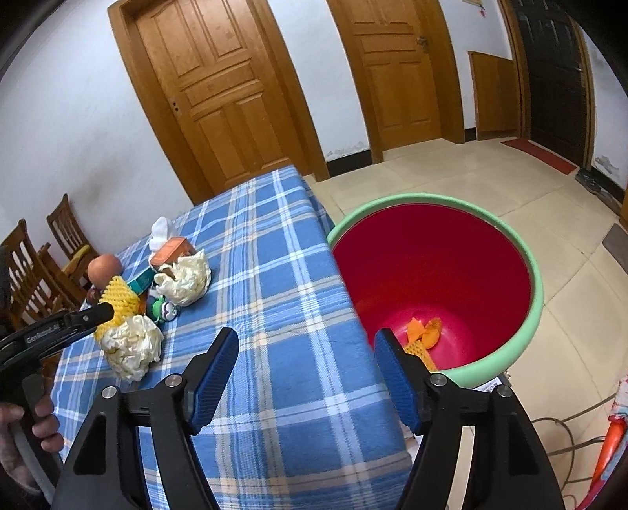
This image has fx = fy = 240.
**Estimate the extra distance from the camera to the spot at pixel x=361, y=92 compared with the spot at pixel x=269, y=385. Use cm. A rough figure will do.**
Approximately 113 centimeters.

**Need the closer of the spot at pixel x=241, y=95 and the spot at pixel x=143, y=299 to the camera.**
The spot at pixel x=143, y=299.

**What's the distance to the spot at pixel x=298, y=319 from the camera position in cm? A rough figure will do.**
Approximately 19 centimeters.

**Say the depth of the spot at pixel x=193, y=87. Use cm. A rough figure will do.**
Approximately 119 centimeters.

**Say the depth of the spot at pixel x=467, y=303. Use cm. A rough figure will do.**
Approximately 32 centimeters.

